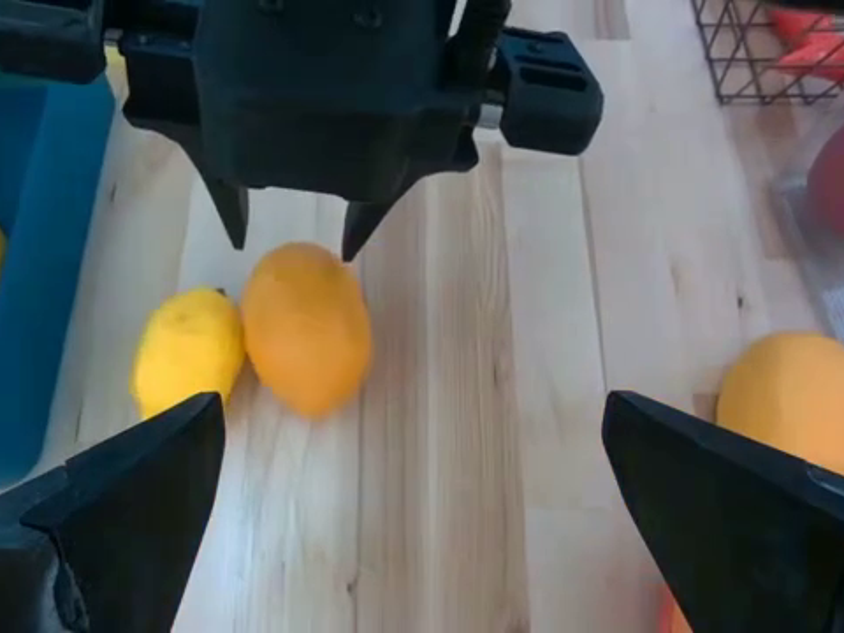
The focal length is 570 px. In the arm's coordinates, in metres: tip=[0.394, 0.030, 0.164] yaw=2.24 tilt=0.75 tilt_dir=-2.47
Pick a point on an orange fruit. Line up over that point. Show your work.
Orange fruit: at (306, 326)
Where the gripper would land: (386, 505)
Offset right in the image ≈ -0.034 m
Offset up in the image ≈ 0.065 m
Image right, in the arm's axes = (cos(yaw), sin(yaw)) = (cos(2.24), sin(2.24)) = (-0.620, 0.784)
Image up, in the arm's axes = (-sin(yaw), cos(yaw)) = (-0.784, -0.620)
Move = offset right * image right + offset up * image up = -0.034 * (-0.620, 0.784) + 0.065 * (-0.784, -0.620) = (-0.030, -0.067) m
New position = tip + move = (0.394, 0.030) + (-0.030, -0.067) = (0.364, -0.037) m
Length of the move = sqrt((-0.030)^2 + (-0.067)^2) = 0.073 m
Already lined up (within 0.02 m)? 0.073 >= 0.02, so no
